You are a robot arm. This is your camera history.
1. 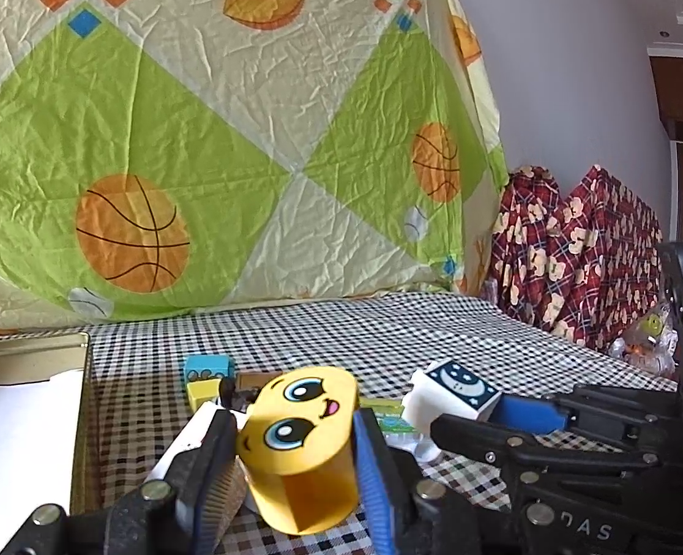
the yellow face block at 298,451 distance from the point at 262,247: 45.2 centimeters.
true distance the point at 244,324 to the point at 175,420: 24.8 centimeters.
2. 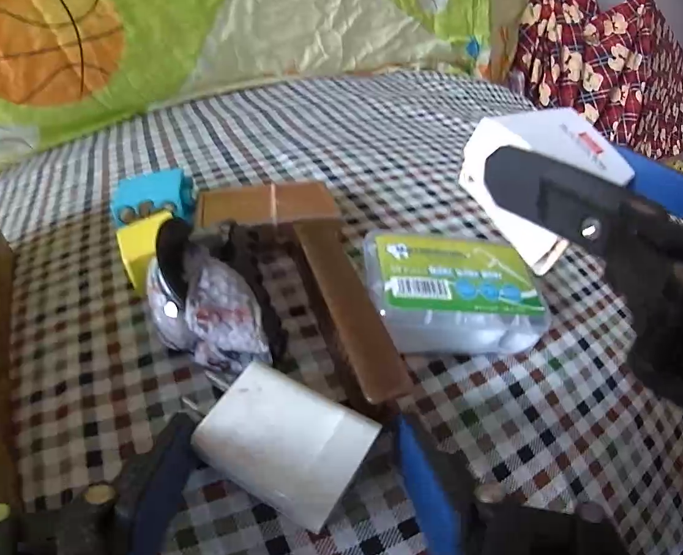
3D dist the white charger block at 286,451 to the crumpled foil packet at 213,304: 5.5 centimeters.
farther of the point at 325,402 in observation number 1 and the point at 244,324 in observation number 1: The point at 244,324 in observation number 1.
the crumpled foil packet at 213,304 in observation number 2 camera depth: 11.9 centimeters.
